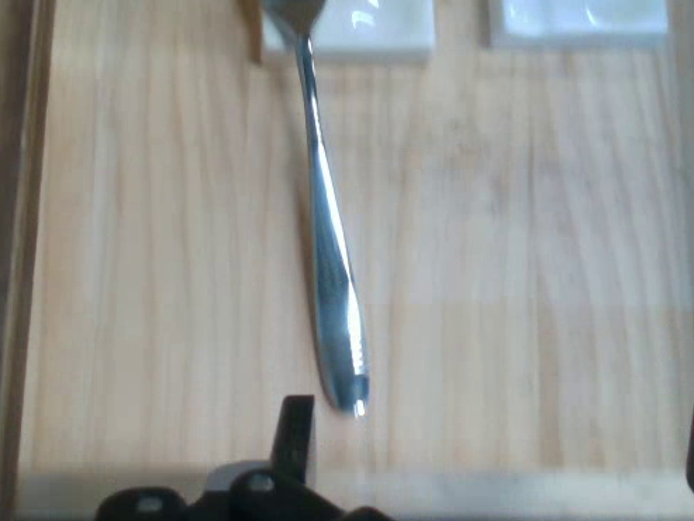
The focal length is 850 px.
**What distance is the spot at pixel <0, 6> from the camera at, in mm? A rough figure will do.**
approx. 259 millimetres

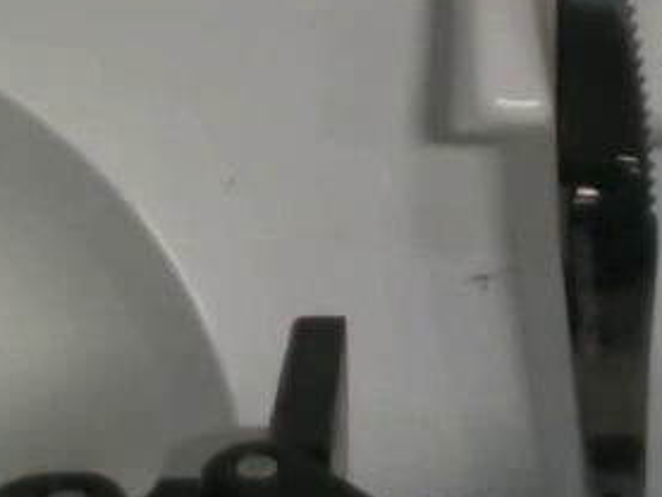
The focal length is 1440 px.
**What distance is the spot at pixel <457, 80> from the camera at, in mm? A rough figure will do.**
approx. 256 millimetres

